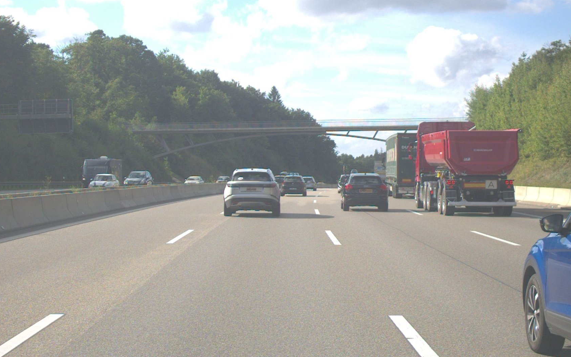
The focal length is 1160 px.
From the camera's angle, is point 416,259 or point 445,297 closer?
point 445,297

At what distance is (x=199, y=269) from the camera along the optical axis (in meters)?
18.1

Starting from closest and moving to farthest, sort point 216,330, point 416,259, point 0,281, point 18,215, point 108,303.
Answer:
1. point 216,330
2. point 108,303
3. point 0,281
4. point 416,259
5. point 18,215

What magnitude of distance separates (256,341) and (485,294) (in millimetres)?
5004

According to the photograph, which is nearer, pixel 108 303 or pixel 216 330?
pixel 216 330

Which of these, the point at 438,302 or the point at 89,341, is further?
the point at 438,302

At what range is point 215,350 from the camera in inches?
387

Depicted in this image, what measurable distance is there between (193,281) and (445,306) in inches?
164

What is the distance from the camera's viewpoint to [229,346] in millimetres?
10075

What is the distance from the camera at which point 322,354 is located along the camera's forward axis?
31.7 ft

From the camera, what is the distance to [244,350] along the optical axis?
995 centimetres

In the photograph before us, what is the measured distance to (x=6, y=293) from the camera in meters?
14.2

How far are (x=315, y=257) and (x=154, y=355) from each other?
10823 mm

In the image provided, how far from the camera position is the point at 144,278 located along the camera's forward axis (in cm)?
1640

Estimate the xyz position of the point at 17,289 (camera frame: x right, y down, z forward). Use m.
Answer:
(-3.44, 1.41, 14.78)

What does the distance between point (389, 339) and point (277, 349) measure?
1.27 meters

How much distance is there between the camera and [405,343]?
33.7 feet

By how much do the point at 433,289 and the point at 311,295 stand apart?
178cm

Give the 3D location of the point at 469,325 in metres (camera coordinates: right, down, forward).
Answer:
(1.84, 1.45, 11.53)

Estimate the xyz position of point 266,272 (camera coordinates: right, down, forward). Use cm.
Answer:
(-28, 141, 1749)

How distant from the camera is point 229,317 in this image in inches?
476

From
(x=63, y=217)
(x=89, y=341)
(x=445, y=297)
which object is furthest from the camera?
(x=63, y=217)

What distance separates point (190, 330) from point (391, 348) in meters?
2.12
